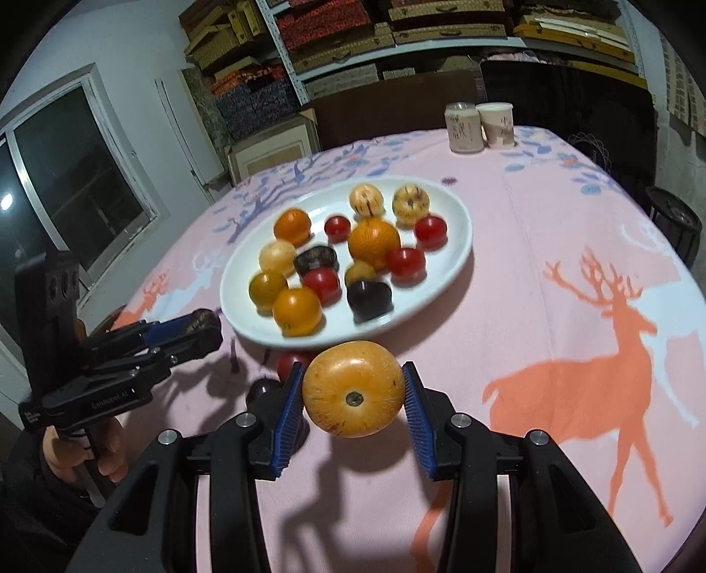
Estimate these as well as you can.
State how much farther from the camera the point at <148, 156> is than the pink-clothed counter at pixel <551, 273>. The point at <148, 156> is farther by 80.7 centimetres.
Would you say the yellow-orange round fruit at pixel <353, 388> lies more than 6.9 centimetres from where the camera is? Yes.
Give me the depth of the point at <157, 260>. Approximately 116.6 centimetres.
